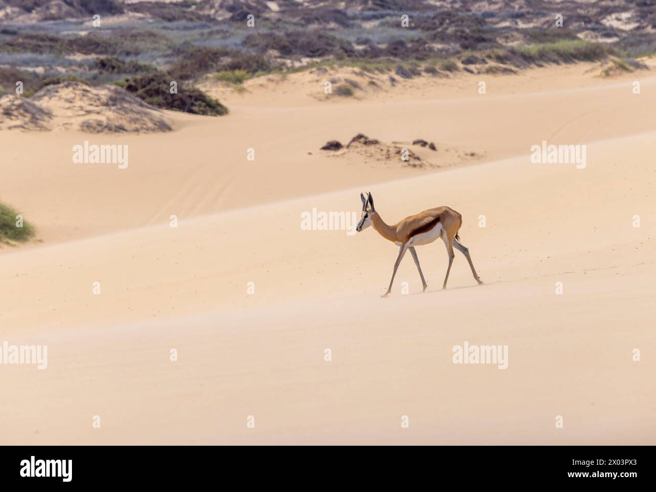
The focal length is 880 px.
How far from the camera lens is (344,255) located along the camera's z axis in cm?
1277

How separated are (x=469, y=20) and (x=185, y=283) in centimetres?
4972

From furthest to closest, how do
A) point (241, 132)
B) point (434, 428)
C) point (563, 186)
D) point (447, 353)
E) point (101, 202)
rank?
point (241, 132), point (101, 202), point (563, 186), point (447, 353), point (434, 428)

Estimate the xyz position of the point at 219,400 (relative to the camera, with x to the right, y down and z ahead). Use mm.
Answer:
(-740, 1053, 5989)

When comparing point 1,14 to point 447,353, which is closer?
point 447,353

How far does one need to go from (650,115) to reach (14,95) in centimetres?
1980

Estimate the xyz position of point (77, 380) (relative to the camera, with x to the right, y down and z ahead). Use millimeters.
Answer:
(-1885, 1015, 6630)

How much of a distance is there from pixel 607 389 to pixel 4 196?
17286 millimetres

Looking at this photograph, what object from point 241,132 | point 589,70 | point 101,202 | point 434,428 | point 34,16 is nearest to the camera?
point 434,428

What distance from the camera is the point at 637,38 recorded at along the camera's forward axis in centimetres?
5161

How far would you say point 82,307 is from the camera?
11.2 meters

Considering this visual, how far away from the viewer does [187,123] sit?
88.6 feet

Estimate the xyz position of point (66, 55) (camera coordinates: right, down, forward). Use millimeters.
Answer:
(-13718, -10009, 46164)

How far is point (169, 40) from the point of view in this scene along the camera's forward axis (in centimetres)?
5263

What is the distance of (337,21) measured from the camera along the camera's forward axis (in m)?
64.0

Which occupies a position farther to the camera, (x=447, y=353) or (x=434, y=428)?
(x=447, y=353)

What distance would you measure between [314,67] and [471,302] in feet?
97.3

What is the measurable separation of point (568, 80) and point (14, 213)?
2766 cm

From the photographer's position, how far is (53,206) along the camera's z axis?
20144 millimetres

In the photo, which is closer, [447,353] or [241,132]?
[447,353]

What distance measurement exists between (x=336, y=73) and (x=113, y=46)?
17832 millimetres

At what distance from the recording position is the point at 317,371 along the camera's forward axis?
254 inches

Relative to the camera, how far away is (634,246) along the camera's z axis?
1094 cm
